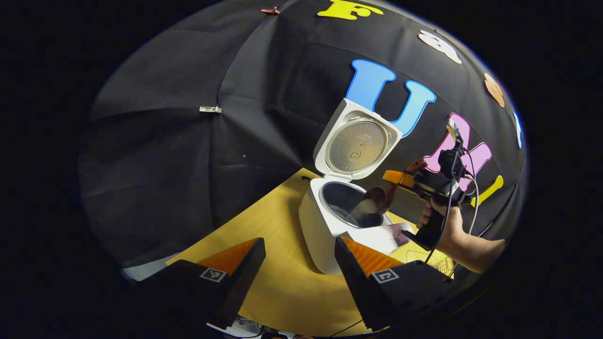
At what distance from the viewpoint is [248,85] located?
0.511 metres

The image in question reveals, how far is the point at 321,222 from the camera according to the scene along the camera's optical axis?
302mm

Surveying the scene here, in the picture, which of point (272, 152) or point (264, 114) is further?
point (272, 152)

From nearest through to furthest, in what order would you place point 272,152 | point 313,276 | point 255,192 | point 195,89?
1. point 313,276
2. point 195,89
3. point 272,152
4. point 255,192

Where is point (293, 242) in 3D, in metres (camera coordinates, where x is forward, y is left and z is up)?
(0.368, 0.022, -0.213)

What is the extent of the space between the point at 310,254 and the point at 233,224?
0.713 feet

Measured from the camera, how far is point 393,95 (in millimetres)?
391

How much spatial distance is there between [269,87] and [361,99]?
387 mm

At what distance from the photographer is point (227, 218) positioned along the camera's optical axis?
782 mm

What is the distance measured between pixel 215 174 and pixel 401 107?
0.838 metres

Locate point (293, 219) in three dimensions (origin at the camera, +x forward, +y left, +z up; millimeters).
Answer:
(455, 26, -164)

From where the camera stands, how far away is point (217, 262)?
0.279 feet

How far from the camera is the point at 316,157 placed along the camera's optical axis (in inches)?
15.71

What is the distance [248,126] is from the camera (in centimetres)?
61.6

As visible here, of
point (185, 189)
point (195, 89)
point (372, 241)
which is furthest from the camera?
point (185, 189)

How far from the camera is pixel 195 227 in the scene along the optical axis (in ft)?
2.008

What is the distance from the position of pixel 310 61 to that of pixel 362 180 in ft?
2.043

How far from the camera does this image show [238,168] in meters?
0.708

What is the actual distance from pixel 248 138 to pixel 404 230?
27.68 inches

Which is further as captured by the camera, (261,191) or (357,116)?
(261,191)

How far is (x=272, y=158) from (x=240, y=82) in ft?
1.474

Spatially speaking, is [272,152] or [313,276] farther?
[272,152]

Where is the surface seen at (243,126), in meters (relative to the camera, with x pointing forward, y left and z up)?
(0.606, 0.256, 0.234)
